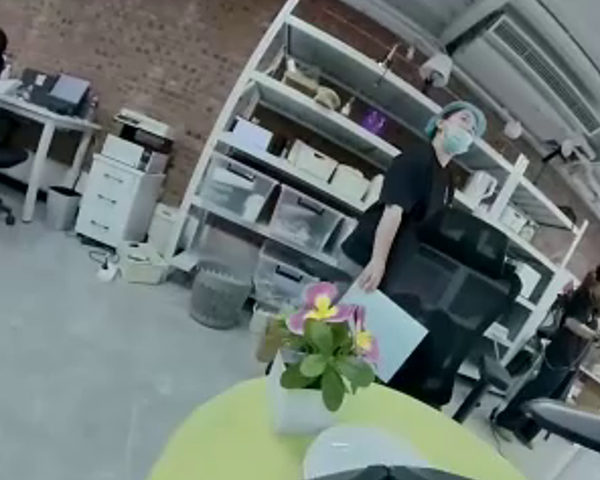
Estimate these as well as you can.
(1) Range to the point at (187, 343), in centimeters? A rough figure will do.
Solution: 148 centimeters.
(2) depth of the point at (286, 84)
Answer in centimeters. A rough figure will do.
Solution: 200 centimeters.
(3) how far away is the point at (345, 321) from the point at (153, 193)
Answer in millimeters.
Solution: 2368 millimeters.
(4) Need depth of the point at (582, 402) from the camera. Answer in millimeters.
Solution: 1877 millimeters.
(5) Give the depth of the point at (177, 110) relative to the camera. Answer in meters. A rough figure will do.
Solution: 2.47 meters.
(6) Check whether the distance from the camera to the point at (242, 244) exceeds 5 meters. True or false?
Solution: False.
